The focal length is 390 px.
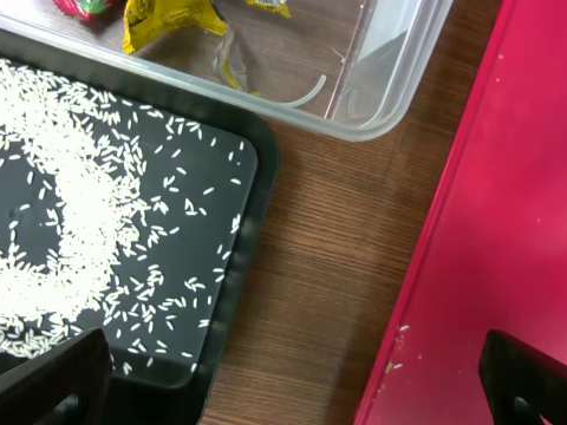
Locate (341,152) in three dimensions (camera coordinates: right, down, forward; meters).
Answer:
(0.037, -0.037, 0.238)

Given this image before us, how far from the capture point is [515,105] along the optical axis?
0.791ft

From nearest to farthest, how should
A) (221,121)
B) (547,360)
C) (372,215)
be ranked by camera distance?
(547,360) → (221,121) → (372,215)

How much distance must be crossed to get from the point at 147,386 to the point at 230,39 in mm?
216

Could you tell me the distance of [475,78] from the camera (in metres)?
0.24

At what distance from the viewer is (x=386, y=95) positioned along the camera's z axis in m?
0.14

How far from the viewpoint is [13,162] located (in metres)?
0.22

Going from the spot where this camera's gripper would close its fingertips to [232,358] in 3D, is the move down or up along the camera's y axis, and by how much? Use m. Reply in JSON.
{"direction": "down", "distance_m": 0.059}

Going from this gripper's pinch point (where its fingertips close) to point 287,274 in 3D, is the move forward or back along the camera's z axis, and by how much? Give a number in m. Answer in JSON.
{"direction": "forward", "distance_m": 0.148}

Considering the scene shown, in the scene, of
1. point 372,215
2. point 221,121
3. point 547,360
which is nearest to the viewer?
point 547,360

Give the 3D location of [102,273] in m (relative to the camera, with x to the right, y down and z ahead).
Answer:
(-0.107, 0.036, 0.229)

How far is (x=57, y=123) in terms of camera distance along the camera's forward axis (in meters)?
0.22

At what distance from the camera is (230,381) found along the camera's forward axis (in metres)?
0.25

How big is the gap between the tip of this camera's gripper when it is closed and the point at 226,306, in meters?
0.15

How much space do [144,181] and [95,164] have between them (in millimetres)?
29

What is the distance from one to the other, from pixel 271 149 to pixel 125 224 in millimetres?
96

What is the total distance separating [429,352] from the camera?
255 mm

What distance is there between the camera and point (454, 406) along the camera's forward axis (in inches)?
10.27

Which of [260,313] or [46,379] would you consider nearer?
[46,379]

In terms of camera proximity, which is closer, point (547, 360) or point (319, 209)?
point (547, 360)

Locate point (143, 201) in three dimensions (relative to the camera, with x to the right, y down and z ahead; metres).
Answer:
(-0.081, -0.007, 0.227)

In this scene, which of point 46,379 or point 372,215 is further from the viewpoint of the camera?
point 372,215

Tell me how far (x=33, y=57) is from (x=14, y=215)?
0.09 m

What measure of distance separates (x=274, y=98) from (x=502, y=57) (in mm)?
148

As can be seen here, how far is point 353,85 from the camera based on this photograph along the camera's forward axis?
21.1 centimetres

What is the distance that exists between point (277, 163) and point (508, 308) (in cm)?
18.8

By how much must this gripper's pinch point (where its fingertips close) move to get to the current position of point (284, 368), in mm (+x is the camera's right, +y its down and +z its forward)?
(-2, 68, 155)
